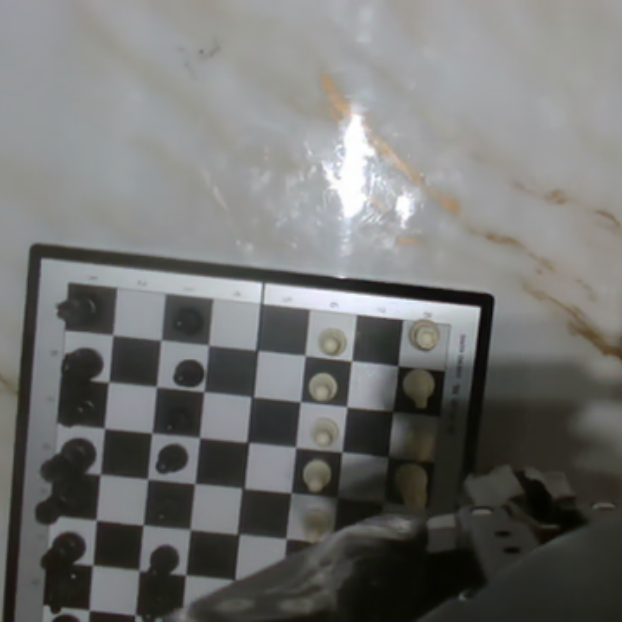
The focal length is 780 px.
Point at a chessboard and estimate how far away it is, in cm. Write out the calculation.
Position in the image: (253, 398)
Endpoints: (18, 433), (467, 472)
Size in the image = √((467 - 18)² + (472 - 433)²) = 451 px
Real size ≈ 21.5 cm
Distance = focal length · real size / size in the image = 780 · 21.5 / 451 = 37.2 cm
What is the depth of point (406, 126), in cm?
38.0
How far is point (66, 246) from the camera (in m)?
0.37
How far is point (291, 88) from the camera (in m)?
0.38
